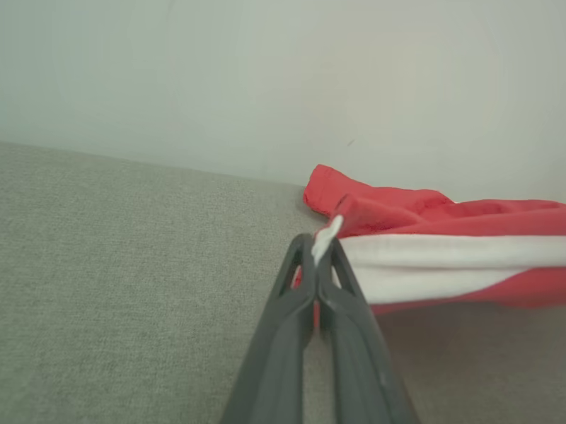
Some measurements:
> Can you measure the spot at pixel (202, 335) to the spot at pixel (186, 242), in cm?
7.9 cm
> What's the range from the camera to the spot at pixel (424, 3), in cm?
44.9 cm
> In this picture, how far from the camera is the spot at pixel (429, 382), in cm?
18.8 cm
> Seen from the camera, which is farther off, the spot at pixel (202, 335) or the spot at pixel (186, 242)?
the spot at pixel (186, 242)
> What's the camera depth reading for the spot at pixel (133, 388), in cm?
15.0 cm
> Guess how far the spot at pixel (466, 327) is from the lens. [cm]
23.6 cm
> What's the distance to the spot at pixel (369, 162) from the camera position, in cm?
56.0 cm
